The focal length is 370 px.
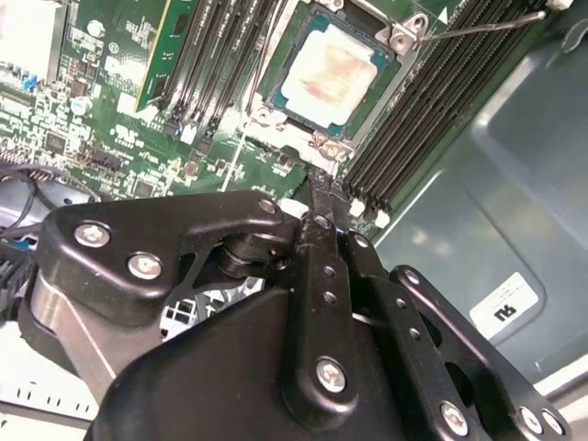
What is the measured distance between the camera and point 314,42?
0.188 metres

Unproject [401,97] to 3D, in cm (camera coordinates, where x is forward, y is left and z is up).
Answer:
(21.2, -6.4, 7.1)

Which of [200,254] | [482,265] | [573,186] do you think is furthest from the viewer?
[482,265]

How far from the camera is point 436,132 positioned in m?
0.222

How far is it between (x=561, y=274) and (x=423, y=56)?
5.13 inches

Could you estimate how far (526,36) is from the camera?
0.193m

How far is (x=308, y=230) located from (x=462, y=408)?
0.063m

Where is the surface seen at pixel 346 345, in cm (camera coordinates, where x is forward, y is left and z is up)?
(7.1, -1.1, -2.5)

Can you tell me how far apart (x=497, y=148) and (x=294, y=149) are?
11.6cm

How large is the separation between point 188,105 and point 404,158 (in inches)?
5.35

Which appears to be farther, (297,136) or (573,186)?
(297,136)

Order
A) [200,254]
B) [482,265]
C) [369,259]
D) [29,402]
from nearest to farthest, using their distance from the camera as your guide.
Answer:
1. [200,254]
2. [369,259]
3. [482,265]
4. [29,402]

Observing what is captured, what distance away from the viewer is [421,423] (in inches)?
2.52

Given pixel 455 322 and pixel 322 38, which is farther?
pixel 322 38

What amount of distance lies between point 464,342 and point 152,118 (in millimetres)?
182

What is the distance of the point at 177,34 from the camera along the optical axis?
0.176 metres

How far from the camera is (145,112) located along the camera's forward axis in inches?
7.66

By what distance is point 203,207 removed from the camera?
0.321 feet

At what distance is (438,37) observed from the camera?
191mm

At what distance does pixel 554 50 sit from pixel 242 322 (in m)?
0.218

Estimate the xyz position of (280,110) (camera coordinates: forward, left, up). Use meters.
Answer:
(0.212, 0.007, 0.063)

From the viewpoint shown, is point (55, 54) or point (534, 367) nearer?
point (534, 367)

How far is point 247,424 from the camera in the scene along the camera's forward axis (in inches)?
2.14
